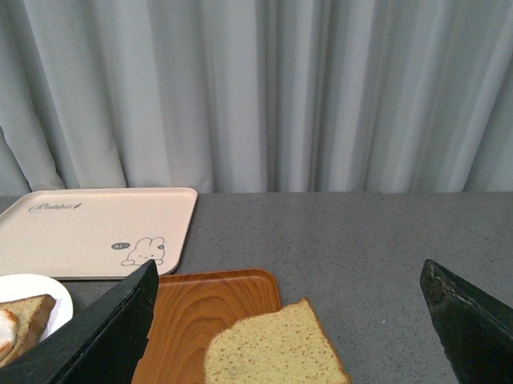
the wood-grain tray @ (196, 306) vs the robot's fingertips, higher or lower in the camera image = lower
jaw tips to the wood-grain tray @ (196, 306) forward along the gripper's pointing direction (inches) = 9.1
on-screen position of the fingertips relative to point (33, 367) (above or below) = above
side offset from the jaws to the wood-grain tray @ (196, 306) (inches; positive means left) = 3.6
